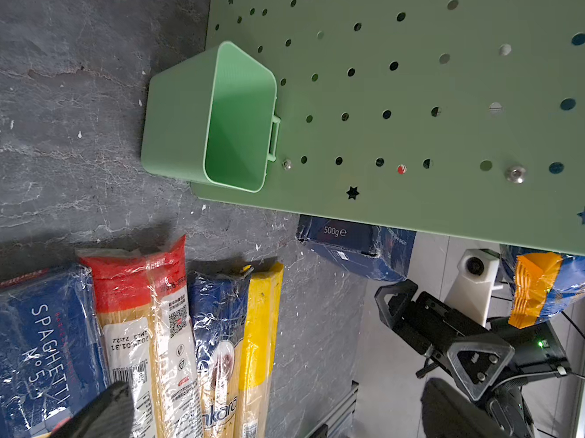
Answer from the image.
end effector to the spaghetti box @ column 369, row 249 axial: 0.129 m.
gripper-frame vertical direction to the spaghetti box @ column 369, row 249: Down.
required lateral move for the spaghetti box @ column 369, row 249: Right.
